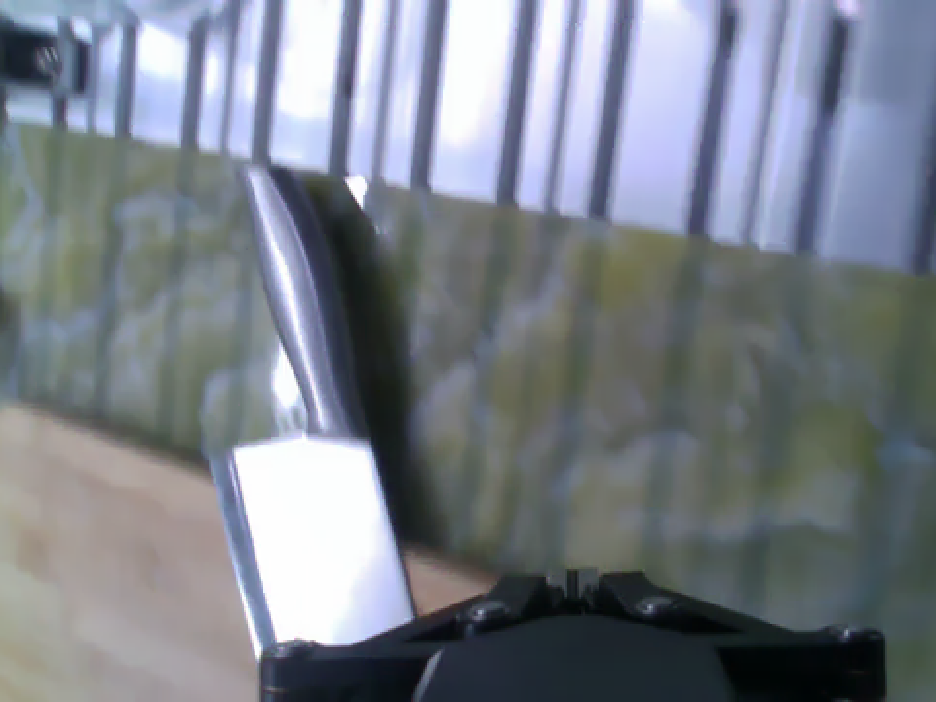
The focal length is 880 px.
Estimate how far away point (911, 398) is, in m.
0.309
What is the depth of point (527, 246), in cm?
35.3
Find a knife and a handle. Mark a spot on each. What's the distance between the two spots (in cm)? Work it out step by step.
Knife: pixel (312, 543), depth ≈ 37.1 cm
Handle: pixel (295, 252), depth ≈ 35.9 cm
Offset across the image ≈ 12.1 cm
Depth offset = 37.1 - 35.9 = 1.2 cm
Distance = sqrt(offset across the image^2 + depth offset^2) = sqrt(12.1^2 + 1.2^2) = 12.2 cm
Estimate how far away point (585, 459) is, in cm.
35.0
